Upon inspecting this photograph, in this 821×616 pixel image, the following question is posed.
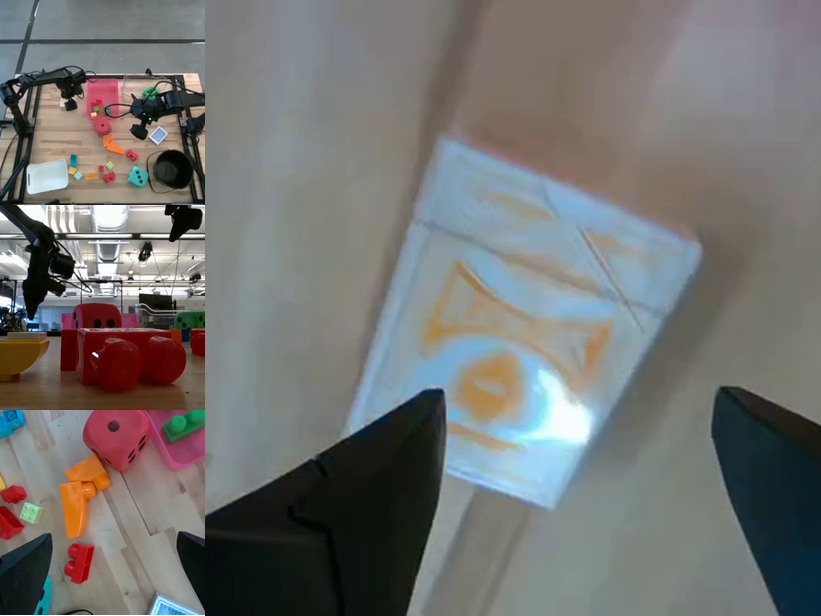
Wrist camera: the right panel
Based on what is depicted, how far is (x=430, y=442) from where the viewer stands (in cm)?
9.4

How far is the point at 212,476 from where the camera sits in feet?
0.635

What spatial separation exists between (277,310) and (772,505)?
13.9cm

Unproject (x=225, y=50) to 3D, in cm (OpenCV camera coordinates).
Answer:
(-7.0, -6.3, 13.7)

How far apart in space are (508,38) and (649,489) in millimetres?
145

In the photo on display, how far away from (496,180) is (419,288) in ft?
0.111

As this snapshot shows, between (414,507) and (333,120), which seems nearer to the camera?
(414,507)

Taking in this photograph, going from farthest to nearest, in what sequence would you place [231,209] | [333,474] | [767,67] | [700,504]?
[700,504] > [231,209] > [767,67] > [333,474]

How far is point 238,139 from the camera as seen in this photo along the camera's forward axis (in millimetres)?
145

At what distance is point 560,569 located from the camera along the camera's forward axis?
203mm

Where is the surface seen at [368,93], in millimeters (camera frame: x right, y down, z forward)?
(-36, -53, 139)

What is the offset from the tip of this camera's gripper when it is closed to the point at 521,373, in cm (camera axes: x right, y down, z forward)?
(-1.2, -0.2, 4.0)

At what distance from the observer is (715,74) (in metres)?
0.133

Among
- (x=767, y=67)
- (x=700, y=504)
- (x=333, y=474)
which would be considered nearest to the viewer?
(x=333, y=474)

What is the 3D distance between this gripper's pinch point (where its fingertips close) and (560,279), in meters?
0.039

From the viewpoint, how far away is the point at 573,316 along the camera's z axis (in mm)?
141

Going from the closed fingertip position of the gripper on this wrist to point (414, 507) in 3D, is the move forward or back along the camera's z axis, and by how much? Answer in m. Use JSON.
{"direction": "back", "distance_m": 0.022}

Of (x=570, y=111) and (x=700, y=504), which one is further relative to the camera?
(x=700, y=504)

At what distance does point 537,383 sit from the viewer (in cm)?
15.0

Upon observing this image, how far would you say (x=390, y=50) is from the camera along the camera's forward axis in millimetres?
135

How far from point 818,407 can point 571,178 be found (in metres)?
0.106

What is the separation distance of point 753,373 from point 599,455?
0.181ft

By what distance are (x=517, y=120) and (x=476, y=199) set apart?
0.083 ft

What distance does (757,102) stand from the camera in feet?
0.441

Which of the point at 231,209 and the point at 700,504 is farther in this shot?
the point at 700,504

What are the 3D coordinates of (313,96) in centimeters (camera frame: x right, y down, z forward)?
(-5.0, -5.3, 14.0)

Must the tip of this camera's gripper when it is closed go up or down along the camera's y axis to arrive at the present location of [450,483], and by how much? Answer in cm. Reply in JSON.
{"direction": "down", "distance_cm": 3.9}
